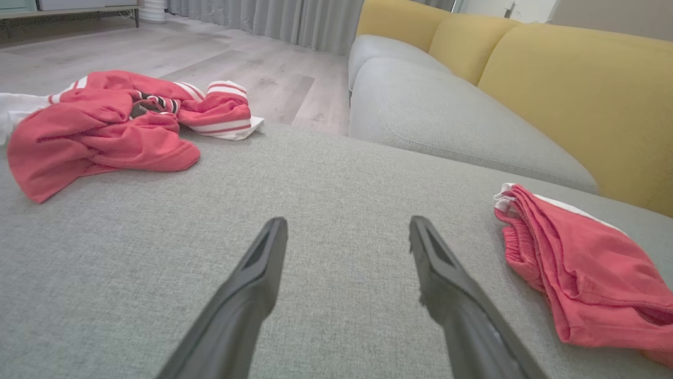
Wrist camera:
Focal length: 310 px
**Question:** Report the depth value at the point at (198,256).
**Answer:** 0.209 m

**Question:** Give the depth of the point at (23,276) relative to the camera.
**Answer:** 0.176 m

**Question:** Compared to the point at (394,244), how much farther from the lens is the point at (120,13)?
**Answer:** 2.400 m

**Question:** For the point at (166,275) and the point at (268,148), whose distance to the camera is larger?
**Answer:** the point at (268,148)

**Question:** Along the viewing direction, how far away is the point at (595,317)?
**Answer:** 0.191 m

**Question:** Between the point at (595,317) and the point at (120,13), what's the distance?
**Answer:** 3.553 m

**Question:** Taking depth into account, what's the distance between the point at (23,276) and the point at (198,256)?
**Answer:** 0.097 m

